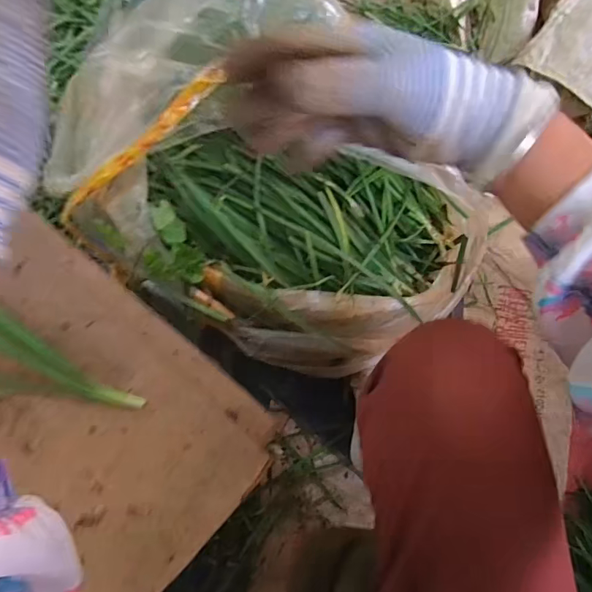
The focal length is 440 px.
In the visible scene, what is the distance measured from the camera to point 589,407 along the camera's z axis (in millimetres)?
254

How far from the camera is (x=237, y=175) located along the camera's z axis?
0.605 metres

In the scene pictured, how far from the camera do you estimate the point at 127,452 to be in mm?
397

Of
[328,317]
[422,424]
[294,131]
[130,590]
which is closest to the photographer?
[422,424]

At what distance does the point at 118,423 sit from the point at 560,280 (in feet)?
1.208

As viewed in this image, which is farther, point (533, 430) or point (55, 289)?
point (55, 289)

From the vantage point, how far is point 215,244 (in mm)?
614

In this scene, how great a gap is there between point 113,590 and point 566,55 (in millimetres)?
957

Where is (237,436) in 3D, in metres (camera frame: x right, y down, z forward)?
(-0.053, 0.132, 0.405)

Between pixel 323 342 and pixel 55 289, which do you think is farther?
pixel 323 342

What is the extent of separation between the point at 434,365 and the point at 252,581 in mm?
648

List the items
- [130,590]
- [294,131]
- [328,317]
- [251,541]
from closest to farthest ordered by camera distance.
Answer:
[294,131] → [130,590] → [328,317] → [251,541]

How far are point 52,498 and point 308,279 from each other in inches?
14.76

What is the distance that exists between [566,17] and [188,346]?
2.818 ft

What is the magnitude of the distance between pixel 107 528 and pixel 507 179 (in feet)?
1.360

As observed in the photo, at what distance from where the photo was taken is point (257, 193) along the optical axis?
1.985ft

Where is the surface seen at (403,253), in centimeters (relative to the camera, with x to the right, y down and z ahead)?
(17.5, -6.4, 70.1)

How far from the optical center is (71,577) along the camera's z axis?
236 millimetres

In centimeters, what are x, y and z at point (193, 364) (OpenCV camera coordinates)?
(-9.2, 6.6, 41.7)

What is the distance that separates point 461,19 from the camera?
2.816ft

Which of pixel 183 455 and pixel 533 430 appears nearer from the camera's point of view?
pixel 533 430

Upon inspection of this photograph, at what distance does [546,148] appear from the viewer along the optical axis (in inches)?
9.34

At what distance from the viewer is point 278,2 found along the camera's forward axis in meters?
0.594
